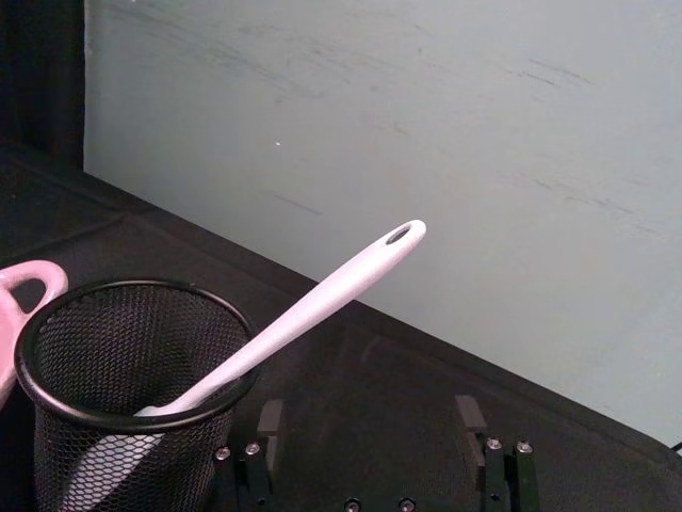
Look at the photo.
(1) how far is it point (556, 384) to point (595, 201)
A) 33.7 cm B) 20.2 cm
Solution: A
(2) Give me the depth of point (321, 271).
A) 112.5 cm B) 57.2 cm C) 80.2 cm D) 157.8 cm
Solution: C
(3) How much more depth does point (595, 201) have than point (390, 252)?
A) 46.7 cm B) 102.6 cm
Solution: A
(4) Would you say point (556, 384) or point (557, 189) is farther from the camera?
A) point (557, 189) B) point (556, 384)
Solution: B
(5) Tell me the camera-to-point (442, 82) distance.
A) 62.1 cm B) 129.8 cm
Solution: A
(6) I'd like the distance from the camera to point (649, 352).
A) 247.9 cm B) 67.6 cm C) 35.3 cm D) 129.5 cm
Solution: B
